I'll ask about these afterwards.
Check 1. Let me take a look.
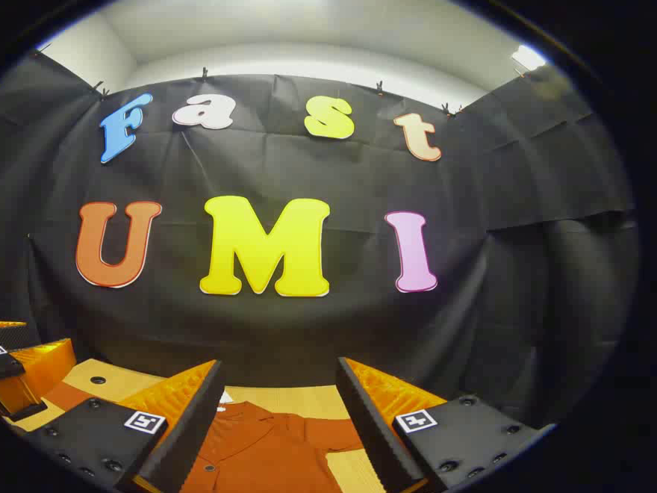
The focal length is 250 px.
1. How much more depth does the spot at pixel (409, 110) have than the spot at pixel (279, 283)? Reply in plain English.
The spot at pixel (409, 110) sits deeper in the scene than the spot at pixel (279, 283), by 11.3 inches.
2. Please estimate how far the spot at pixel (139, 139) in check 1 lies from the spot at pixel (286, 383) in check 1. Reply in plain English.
The direct distance between the spot at pixel (139, 139) in check 1 and the spot at pixel (286, 383) in check 1 works out to 42.0 inches.
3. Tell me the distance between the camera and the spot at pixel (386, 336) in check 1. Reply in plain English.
The z-distance from the camera to the spot at pixel (386, 336) in check 1 is 27.5 inches.
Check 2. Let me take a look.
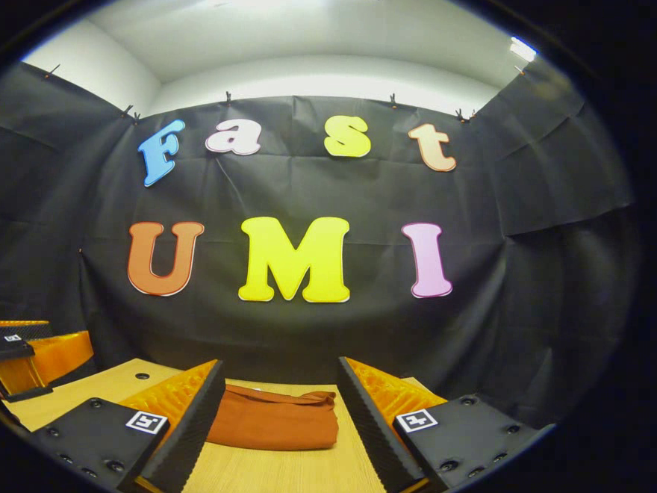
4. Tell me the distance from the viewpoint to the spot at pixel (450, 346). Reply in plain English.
Seen from the camera, the spot at pixel (450, 346) lies at a depth of 30.4 inches.
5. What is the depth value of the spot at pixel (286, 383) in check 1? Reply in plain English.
Looking through the camera, the spot at pixel (286, 383) in check 1 is about 24.2 inches away.
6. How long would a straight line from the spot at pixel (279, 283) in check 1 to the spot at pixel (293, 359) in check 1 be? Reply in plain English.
A string stretched from the spot at pixel (279, 283) in check 1 to the spot at pixel (293, 359) in check 1 would measure 10.1 inches.
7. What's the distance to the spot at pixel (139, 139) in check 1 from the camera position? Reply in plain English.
The photo places the spot at pixel (139, 139) in check 1 at a depth of 22.4 inches.
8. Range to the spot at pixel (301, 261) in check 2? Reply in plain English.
In camera coordinates, the spot at pixel (301, 261) in check 2 has a depth of 30.1 inches.
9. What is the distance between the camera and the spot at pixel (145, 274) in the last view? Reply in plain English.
The spot at pixel (145, 274) in the last view sits 27.0 inches from the camera.
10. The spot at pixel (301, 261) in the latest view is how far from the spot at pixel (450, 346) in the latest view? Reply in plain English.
In the real scene, the spot at pixel (450, 346) in the latest view and the spot at pixel (301, 261) in the latest view are separated by 26.8 inches, point to point.
